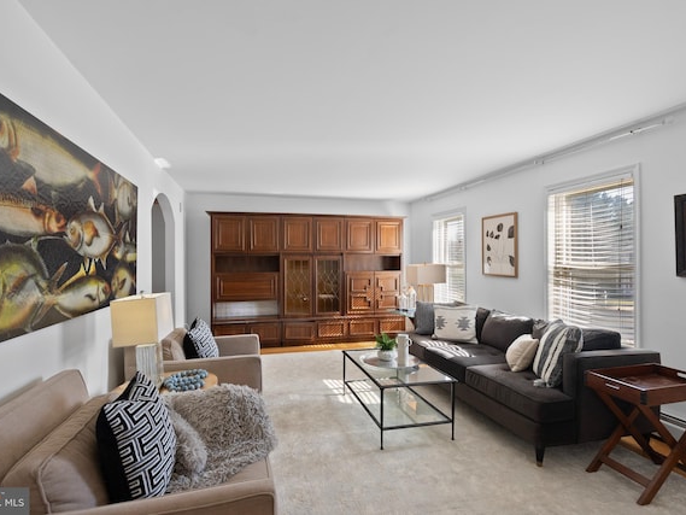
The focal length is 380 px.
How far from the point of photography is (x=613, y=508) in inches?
87.0

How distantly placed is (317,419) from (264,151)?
103 inches

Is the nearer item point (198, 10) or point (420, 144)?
point (198, 10)

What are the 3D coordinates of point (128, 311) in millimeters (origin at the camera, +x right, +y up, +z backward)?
(-1315, -332, -2314)

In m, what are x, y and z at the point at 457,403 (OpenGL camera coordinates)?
(1.11, -1.42, -3.78)

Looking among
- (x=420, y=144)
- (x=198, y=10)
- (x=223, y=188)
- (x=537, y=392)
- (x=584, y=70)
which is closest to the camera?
(x=198, y=10)

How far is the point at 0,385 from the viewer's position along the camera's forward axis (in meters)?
1.46

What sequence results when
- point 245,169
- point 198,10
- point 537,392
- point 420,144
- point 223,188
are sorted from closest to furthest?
point 198,10 → point 537,392 → point 420,144 → point 245,169 → point 223,188

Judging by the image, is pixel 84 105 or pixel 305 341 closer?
pixel 84 105

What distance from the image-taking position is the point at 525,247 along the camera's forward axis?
174 inches

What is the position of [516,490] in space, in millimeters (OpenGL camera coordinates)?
(1051, -1413, -2367)

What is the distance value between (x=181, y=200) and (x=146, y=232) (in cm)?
240

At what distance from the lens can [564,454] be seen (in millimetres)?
2830

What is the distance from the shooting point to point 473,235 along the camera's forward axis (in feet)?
18.0

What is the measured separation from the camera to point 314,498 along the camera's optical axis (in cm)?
225

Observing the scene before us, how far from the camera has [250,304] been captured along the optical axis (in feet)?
20.5

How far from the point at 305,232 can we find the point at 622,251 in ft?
13.9

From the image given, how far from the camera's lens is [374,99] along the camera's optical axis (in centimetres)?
266

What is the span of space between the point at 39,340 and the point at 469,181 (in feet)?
16.6

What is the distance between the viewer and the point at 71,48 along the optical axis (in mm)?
1952

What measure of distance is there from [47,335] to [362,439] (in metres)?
2.22

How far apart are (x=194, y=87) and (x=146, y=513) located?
7.54ft

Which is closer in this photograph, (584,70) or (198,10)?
(198,10)
